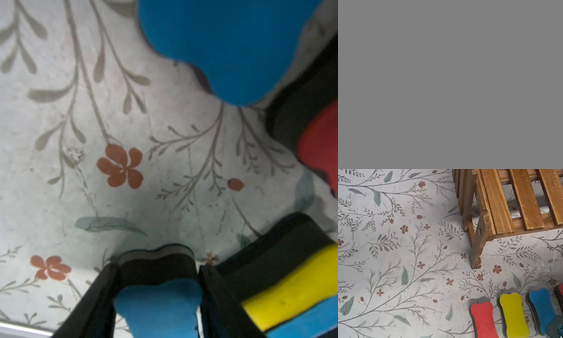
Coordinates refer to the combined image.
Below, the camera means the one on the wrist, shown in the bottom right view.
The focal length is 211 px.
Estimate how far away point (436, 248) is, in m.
0.411
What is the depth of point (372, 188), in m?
0.453
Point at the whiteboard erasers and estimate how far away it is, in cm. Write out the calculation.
Pixel: (513, 316)
Endpoints: (501, 319), (524, 314)
Size in pixels = sqrt((524 - 501)^2 + (319 - 314)^2) = 24 px
Real size ≈ 3.9 cm
Distance = focal length * real size / size in pixels = 211 * 3.9 / 24 = 34.3 cm
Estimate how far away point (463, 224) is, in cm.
40.7
